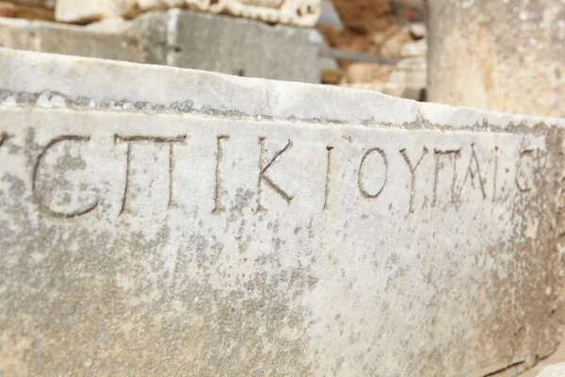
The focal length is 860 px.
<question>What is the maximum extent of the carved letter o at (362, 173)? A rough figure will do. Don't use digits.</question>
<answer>six centimetres</answer>
